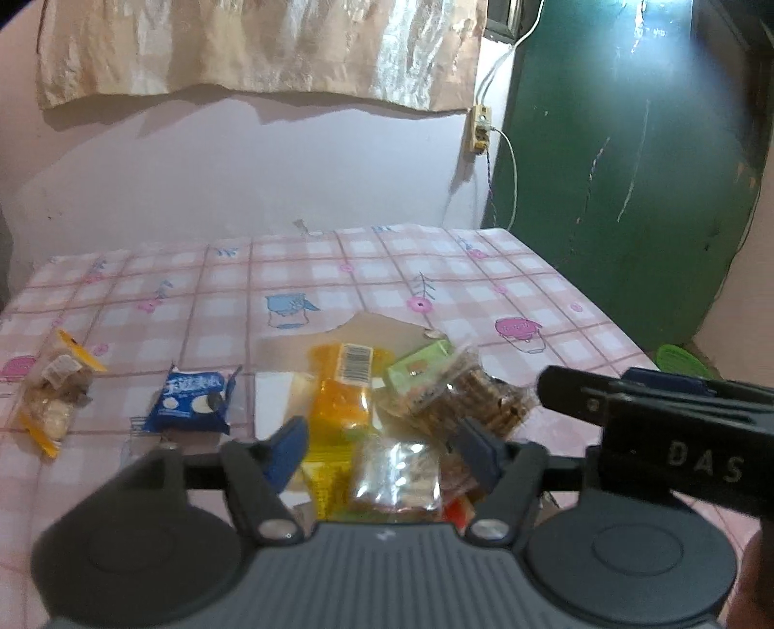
[request] If the barcode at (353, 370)'s image x-coordinate (increasing rightward) were mistakenly reported using the blue cookie pack's, would the value be too large or too small?
1: too large 2: too small
[reply] 2
[request] If the camera image were flipped horizontally, on which side of the blue cookie pack would the barcode appear, right or left?
1: left 2: right
[reply] 1
